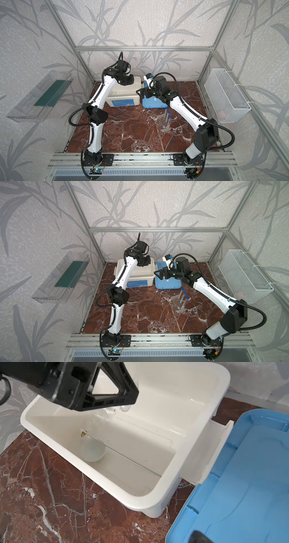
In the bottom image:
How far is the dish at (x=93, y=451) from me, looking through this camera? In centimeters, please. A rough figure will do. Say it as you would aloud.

forty-five centimetres

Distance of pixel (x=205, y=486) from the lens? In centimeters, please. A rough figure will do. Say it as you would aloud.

thirty-nine centimetres

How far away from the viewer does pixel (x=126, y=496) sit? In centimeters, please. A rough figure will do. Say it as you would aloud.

twenty-three centimetres

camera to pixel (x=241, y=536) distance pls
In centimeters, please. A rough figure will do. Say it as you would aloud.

thirty-six centimetres

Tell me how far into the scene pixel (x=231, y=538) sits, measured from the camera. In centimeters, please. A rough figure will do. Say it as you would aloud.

thirty-five centimetres

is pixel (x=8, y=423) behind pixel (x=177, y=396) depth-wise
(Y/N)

Y

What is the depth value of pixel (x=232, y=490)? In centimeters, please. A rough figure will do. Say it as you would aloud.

thirty-nine centimetres

